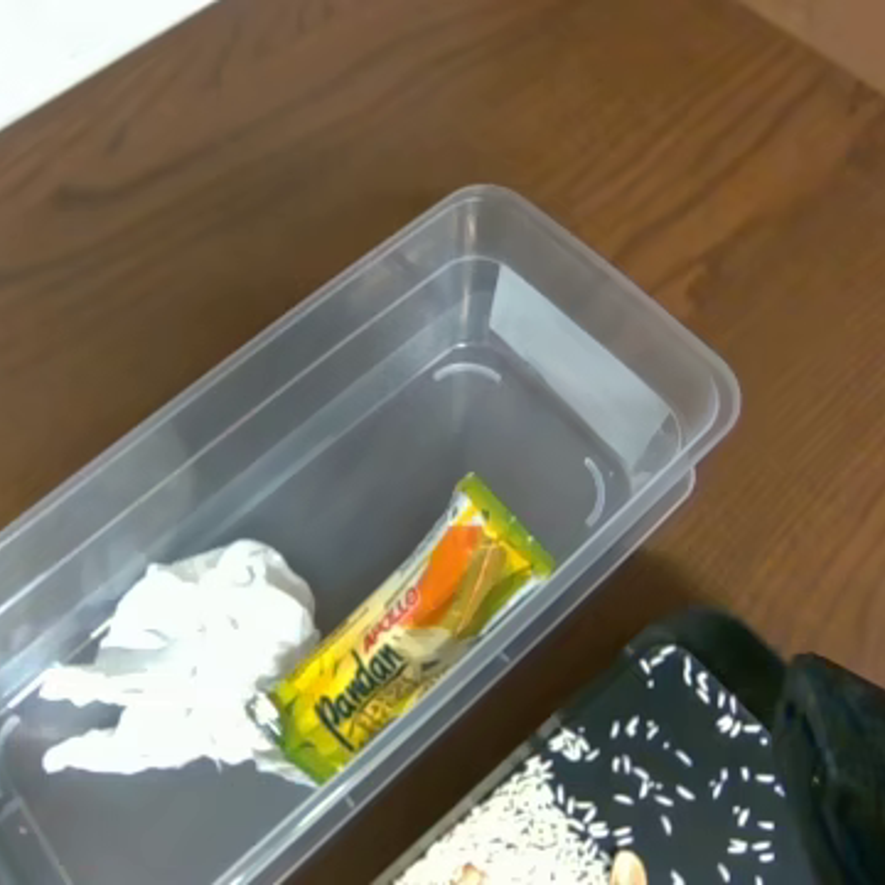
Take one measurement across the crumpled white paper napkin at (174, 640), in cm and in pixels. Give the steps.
Physical size ~ 8.0 cm
Endpoints: (174, 564), (174, 768)
Apparent size = 768 - 564 = 204 px
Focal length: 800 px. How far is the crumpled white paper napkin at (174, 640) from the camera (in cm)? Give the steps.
Distance from the camera = focal length * physical size / apparent size = 800 * 8.0 / 204 = 31.4 cm
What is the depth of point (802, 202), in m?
0.42
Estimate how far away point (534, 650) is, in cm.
33.7
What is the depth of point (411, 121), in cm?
45.7
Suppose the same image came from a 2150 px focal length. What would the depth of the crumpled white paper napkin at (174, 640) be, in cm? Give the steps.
Distance from the camera = focal length * physical size / apparent size = 2150 * 8.0 / 204 = 84.3 cm
